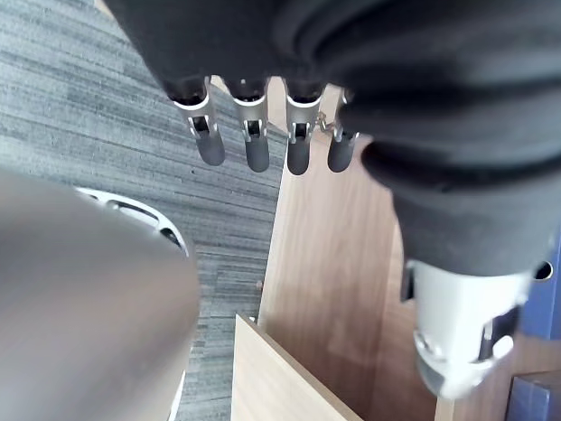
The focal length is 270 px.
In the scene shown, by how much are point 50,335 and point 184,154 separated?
51.6 cm

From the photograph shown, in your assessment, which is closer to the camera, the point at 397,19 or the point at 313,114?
the point at 397,19

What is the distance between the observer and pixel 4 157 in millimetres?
451

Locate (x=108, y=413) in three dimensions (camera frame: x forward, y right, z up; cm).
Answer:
(10.8, -6.7, -8.0)

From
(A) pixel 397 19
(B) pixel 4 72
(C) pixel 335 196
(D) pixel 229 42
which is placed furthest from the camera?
(C) pixel 335 196

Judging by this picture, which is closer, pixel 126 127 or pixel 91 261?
pixel 91 261

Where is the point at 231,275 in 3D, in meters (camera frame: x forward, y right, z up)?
(0.619, -0.109, -0.148)

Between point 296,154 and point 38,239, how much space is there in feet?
0.417

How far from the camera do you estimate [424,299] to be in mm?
56

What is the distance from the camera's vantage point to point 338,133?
0.406ft

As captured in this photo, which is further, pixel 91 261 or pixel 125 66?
pixel 125 66

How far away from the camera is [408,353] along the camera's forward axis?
2.120 feet

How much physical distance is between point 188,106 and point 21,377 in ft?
0.361

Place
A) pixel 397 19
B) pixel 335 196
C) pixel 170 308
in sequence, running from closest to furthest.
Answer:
pixel 397 19, pixel 170 308, pixel 335 196

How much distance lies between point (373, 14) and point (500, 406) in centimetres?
42.0

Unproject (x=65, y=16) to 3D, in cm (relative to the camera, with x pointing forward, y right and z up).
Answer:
(49.0, -36.9, 33.2)

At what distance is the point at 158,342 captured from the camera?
0.133m

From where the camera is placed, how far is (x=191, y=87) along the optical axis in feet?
0.317

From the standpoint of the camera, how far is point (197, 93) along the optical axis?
10.5cm

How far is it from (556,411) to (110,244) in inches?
18.19

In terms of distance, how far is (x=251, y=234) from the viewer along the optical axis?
0.641 metres

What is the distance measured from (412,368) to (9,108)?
0.938 metres

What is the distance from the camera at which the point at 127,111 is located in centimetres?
53.1
